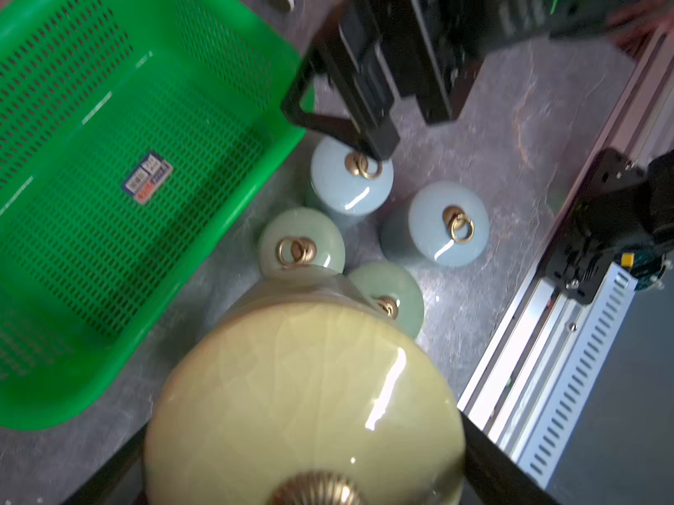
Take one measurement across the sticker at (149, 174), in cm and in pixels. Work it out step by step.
True span ≈ 5.5 cm
Edges: (131, 196), (163, 159)
Span in pixels = sqrt((163 - 131)^2 + (196 - 159)^2) = 49 px
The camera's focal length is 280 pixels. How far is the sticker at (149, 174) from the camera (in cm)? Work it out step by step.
Depth = focal length * true span / span in pixels = 280 * 5.5 / 49 = 31.4 cm
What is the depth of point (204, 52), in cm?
33.4
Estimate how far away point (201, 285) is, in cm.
32.5
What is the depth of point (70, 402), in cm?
21.4
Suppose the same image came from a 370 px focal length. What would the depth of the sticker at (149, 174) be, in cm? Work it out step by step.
Depth = focal length * true span / span in pixels = 370 * 5.5 / 49 = 41.5 cm
